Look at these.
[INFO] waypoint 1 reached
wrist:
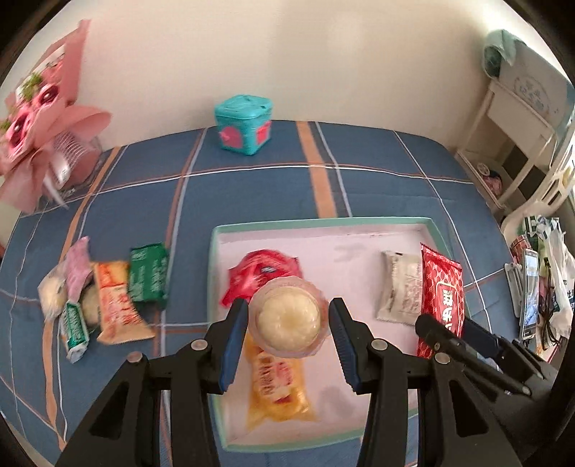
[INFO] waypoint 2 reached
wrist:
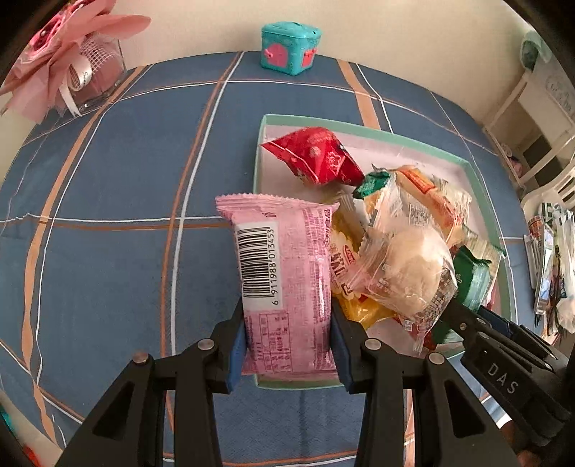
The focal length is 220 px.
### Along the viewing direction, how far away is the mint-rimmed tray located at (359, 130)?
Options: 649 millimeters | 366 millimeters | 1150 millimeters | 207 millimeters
207 millimeters

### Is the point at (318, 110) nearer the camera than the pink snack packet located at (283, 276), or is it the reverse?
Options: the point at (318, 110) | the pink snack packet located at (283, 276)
the pink snack packet located at (283, 276)

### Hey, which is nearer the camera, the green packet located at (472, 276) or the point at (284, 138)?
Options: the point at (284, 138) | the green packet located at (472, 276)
the green packet located at (472, 276)

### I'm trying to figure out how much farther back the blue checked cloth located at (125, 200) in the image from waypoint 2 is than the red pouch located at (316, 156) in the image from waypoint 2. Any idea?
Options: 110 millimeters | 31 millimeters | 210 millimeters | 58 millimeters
31 millimeters

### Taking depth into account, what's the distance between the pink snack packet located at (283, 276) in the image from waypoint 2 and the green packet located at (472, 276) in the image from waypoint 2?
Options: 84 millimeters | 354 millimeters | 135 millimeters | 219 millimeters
135 millimeters

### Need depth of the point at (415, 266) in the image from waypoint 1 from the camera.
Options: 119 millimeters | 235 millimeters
235 millimeters

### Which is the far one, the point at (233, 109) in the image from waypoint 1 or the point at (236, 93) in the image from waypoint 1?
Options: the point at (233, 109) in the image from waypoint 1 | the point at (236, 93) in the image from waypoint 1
the point at (236, 93) in the image from waypoint 1

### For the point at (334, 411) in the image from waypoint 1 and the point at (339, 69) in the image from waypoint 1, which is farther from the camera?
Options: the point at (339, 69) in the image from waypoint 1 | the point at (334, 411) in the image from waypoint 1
the point at (339, 69) in the image from waypoint 1

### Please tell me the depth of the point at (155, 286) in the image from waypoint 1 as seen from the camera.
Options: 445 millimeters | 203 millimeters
203 millimeters

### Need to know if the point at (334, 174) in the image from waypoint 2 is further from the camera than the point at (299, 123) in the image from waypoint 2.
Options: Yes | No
No

